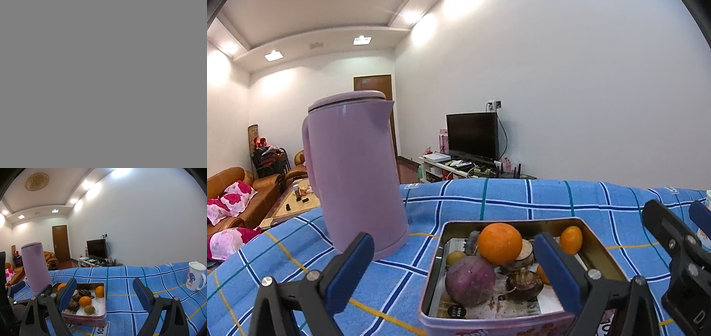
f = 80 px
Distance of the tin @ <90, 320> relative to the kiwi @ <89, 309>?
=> 4.8 cm
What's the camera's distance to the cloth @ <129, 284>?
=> 29.0 cm
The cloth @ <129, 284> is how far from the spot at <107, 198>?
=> 197.6 cm
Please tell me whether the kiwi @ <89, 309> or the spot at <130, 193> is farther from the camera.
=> The spot at <130, 193>
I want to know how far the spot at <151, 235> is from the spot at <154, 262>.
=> 43.6 cm
